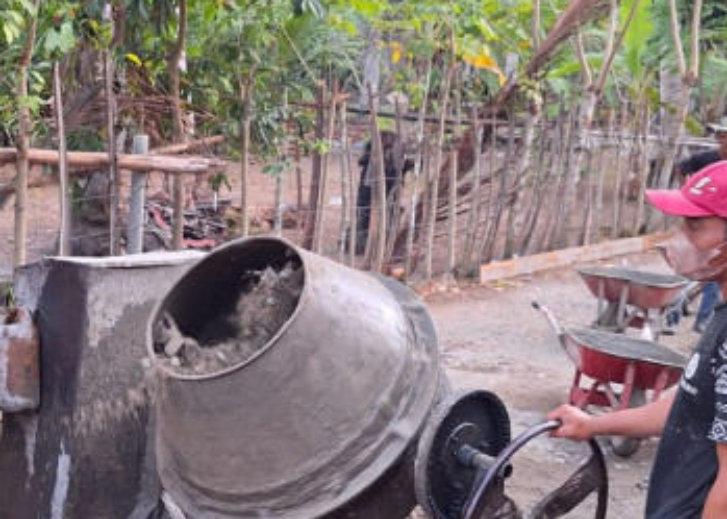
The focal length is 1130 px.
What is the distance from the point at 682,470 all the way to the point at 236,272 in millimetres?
1359

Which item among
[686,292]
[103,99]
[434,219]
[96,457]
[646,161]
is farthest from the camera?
[646,161]

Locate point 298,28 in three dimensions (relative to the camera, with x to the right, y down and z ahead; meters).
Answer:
(-0.48, -1.71, 8.36)

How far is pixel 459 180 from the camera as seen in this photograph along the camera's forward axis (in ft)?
36.9

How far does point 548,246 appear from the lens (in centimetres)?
1236

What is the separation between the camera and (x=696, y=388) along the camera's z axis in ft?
8.62

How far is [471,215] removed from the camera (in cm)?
1078

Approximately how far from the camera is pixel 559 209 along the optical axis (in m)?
12.3

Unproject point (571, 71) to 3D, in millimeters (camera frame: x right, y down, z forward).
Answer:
(2787, -2539, 15777)

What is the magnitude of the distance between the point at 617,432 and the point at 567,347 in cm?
348

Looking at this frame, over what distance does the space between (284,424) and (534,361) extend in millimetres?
5708

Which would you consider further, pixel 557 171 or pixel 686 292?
pixel 557 171

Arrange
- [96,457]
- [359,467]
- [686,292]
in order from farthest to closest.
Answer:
[686,292], [96,457], [359,467]

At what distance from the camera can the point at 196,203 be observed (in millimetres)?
11935

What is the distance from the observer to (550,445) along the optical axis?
21.7 ft

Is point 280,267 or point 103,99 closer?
point 280,267

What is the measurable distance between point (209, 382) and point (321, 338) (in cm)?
31

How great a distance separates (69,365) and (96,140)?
4410mm

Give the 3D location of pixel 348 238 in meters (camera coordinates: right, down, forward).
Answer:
(-0.14, -0.19, 10.47)

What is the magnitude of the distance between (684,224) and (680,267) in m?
0.10

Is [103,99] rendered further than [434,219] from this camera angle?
No

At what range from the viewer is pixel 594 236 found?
1341cm

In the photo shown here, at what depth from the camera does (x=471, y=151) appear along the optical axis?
11094 mm
